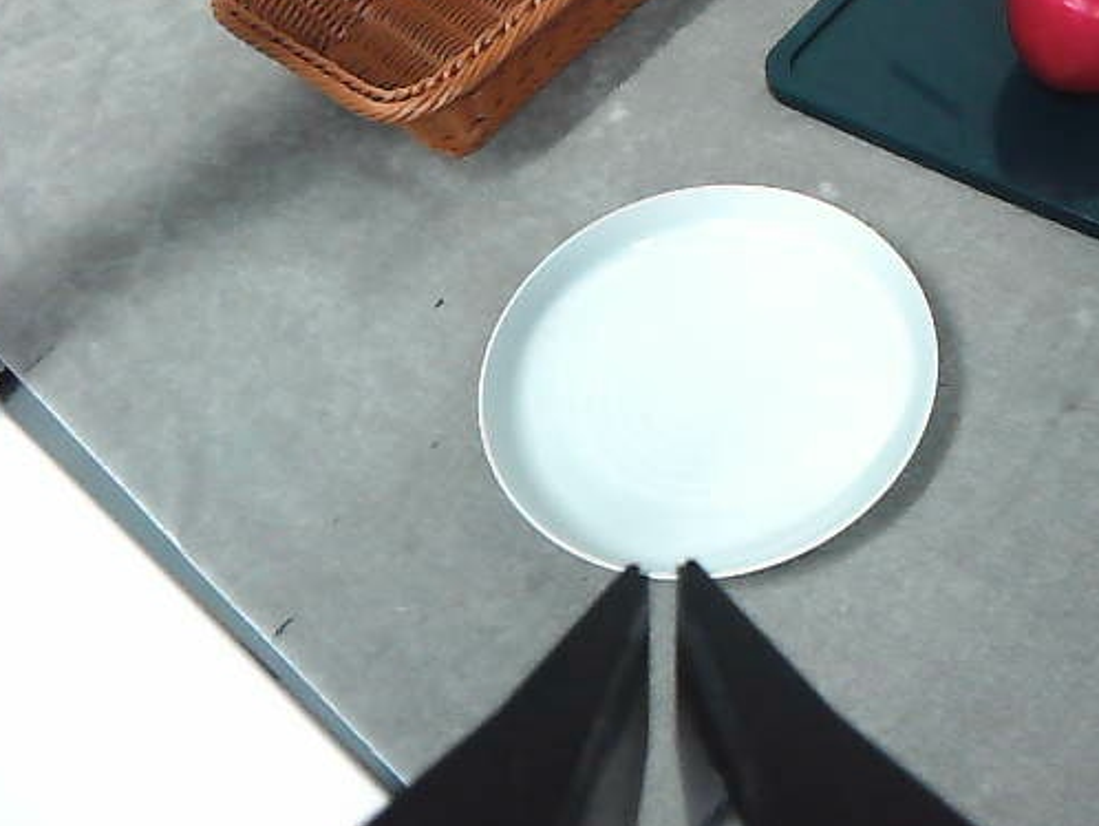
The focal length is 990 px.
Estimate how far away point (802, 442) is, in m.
0.385
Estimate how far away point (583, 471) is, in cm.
39.8
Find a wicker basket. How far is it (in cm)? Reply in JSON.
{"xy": [427, 49], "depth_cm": 56.9}
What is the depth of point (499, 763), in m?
0.078
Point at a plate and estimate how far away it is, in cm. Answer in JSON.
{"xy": [707, 383], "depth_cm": 40.9}
